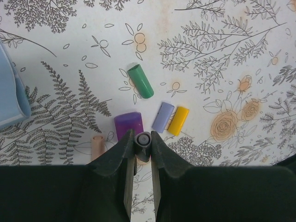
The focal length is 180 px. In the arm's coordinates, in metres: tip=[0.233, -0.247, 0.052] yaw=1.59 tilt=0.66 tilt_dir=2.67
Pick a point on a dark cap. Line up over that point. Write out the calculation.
Dark cap: pixel (143, 138)
Going straight down, the gripper lands at: (134, 125)
Offset right in the image: about -0.008 m (measured parallel to the ground, though from here the point appears right of the landing spot)
Offset up in the image: about 0.008 m (measured parallel to the ground, though from here the point appears below the landing spot)
Image right, in the arm's axes = (cos(yaw), sin(yaw)) = (cos(1.59), sin(1.59)) = (-0.019, 1.000)
Image up, in the arm's axes = (-sin(yaw), cos(yaw)) = (-1.000, -0.019)
Move = offset right * image right + offset up * image up = -0.008 * (-0.019, 1.000) + 0.008 * (-1.000, -0.019) = (-0.008, -0.008) m
Goal = tip + move = (0.233, -0.247) + (-0.008, -0.008) = (0.225, -0.255) m
Distance to move = sqrt((-0.008)^2 + (-0.008)^2) = 0.011 m
Lined up already (within 0.02 m)? 0.011 < 0.02, so yes
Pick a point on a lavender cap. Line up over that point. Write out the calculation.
Lavender cap: pixel (163, 117)
Going straight down, the gripper lands at: (134, 125)
Offset right in the image: about 0.032 m
Offset up in the image: about 0.001 m
Image right, in the arm's axes = (cos(yaw), sin(yaw)) = (cos(1.59), sin(1.59)) = (-0.019, 1.000)
Image up, in the arm's axes = (-sin(yaw), cos(yaw)) = (-1.000, -0.019)
Move = offset right * image right + offset up * image up = 0.032 * (-0.019, 1.000) + 0.001 * (-1.000, -0.019) = (-0.002, 0.032) m
Goal = tip + move = (0.233, -0.247) + (-0.002, 0.032) = (0.231, -0.215) m
Distance to move = sqrt((-0.002)^2 + 0.032^2) = 0.032 m
Lined up already (within 0.02 m)? 0.032 >= 0.02, so no
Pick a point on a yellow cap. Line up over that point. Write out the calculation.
Yellow cap: pixel (178, 120)
Going straight down, the gripper lands at: (134, 125)
Offset right in the image: about 0.049 m
Offset up in the image: about -0.003 m
Image right, in the arm's axes = (cos(yaw), sin(yaw)) = (cos(1.59), sin(1.59)) = (-0.019, 1.000)
Image up, in the arm's axes = (-sin(yaw), cos(yaw)) = (-1.000, -0.019)
Move = offset right * image right + offset up * image up = 0.049 * (-0.019, 1.000) + (-0.003) * (-1.000, -0.019) = (0.002, 0.049) m
Goal = tip + move = (0.233, -0.247) + (0.002, 0.049) = (0.235, -0.198) m
Distance to move = sqrt(0.002^2 + 0.049^2) = 0.049 m
Lined up already (within 0.02 m)? 0.049 >= 0.02, so no
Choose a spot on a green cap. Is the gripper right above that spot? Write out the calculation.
Green cap: pixel (140, 81)
Going straight down, the gripper lands at: (134, 125)
Offset right in the image: about 0.007 m
Offset up in the image: about 0.040 m
Image right, in the arm's axes = (cos(yaw), sin(yaw)) = (cos(1.59), sin(1.59)) = (-0.019, 1.000)
Image up, in the arm's axes = (-sin(yaw), cos(yaw)) = (-1.000, -0.019)
Move = offset right * image right + offset up * image up = 0.007 * (-0.019, 1.000) + 0.040 * (-1.000, -0.019) = (-0.040, 0.006) m
Goal = tip + move = (0.233, -0.247) + (-0.040, 0.006) = (0.193, -0.241) m
Distance to move = sqrt((-0.040)^2 + 0.006^2) = 0.040 m
Lined up (within 0.02 m)? 0.040 >= 0.02, so no
